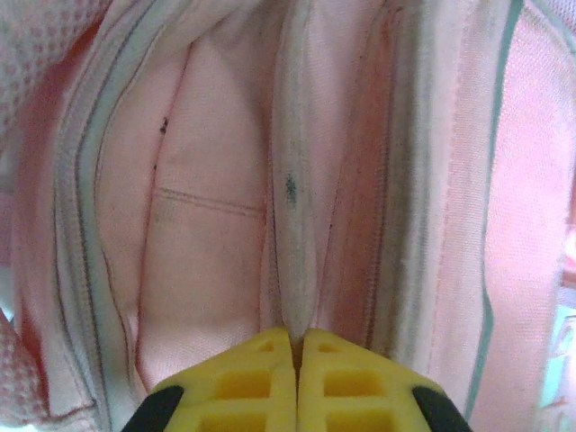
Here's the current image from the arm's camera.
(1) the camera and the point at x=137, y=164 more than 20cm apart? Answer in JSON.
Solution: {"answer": false}
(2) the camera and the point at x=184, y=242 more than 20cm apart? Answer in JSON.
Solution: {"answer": false}
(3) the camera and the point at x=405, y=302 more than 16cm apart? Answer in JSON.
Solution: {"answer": false}
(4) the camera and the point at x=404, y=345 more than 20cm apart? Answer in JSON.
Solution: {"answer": false}
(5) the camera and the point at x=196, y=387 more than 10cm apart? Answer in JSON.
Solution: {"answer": false}
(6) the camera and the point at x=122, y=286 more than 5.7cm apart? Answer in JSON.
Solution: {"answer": true}
